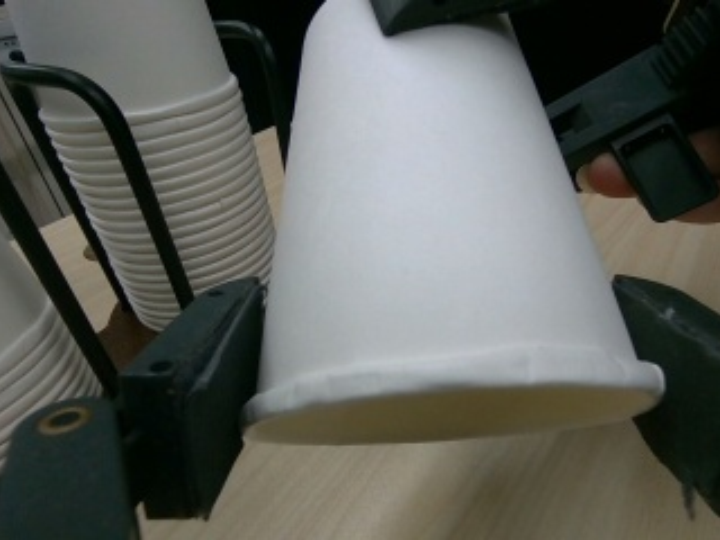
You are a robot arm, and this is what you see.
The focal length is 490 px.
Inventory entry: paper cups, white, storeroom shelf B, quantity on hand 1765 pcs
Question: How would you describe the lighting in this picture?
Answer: Dim and uneven, with dark shadows

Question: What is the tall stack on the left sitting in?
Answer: The stack of white paper cups is sitting in a dark rack with curved bars.

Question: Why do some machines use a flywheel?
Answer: A flywheel stores rotational energy and helps keep a machine's speed steady.

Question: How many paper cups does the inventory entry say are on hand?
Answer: 1765 pcs

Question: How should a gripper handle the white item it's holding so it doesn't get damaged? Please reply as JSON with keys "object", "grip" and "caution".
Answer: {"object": "white paper cup", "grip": "light, even pressure from both sides", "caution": "squeezing too hard may crush the thin paper wall or bend the rim"}

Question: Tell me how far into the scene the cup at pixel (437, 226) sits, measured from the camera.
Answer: around 6.6 centimetres

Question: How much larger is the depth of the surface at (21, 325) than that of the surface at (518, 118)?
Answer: around 7.5 centimetres

